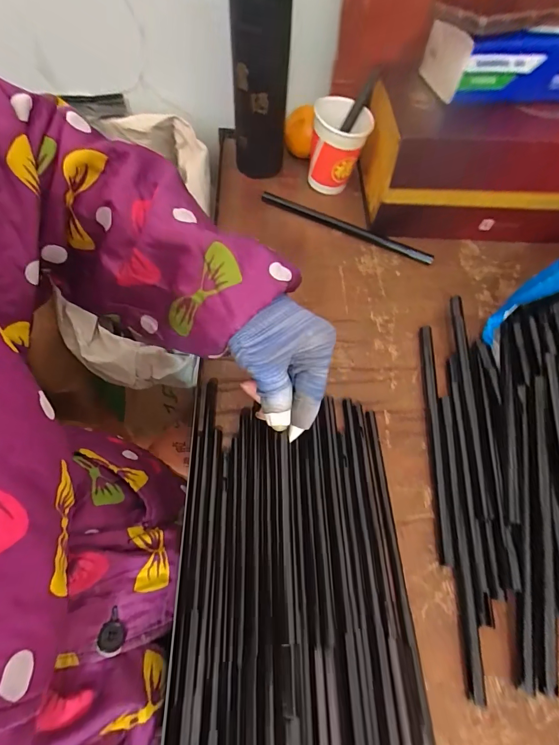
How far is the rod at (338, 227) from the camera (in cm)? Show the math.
Endpoints: (261, 195), (432, 262)
Physical size: about 23.3 cm
Size in pixels = sqrt((432 - 261)^2 + (262 - 195)^2) = 184 px
Focal length: about 360 px
Distance = focal length * physical size / size in pixels = 360 * 23.3 / 184 = 45.6 cm
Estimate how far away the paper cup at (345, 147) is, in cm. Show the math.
Endpoints: (344, 96), (335, 195)
Physical size: about 12.7 cm
Size in pixels = sqrt((344 - 335)^2 + (195 - 96)^2) = 99 px
Distance = focal length * physical size / size in pixels = 360 * 12.7 / 99 = 46.2 cm
